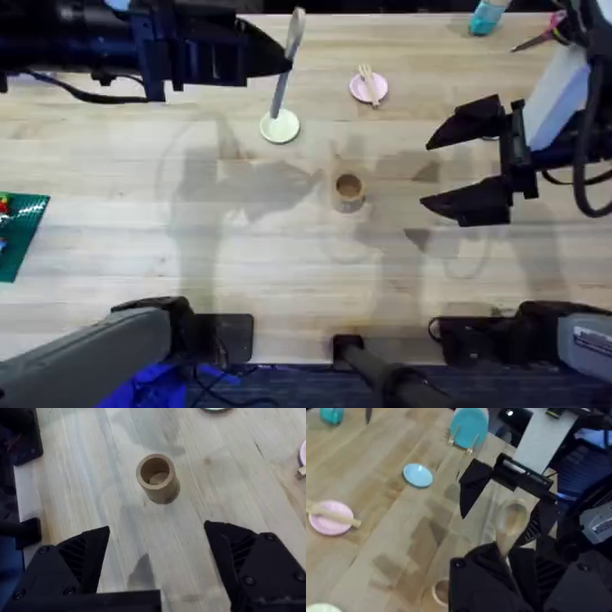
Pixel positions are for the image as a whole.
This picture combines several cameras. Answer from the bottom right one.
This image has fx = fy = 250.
[request] Would you mind estimating how wide the light blue plate near x=417, y=475 is?
[reply] About 8.0 cm.
[request] Roughly how far is the fork near x=329, y=514 from the light blue plate near x=417, y=475 in the actual scene?
[reply] About 26.2 cm.
[request] which of the light blue plate near x=417, y=475 and the fork near x=329, y=514 does the camera see from farther away
[reply] The light blue plate.
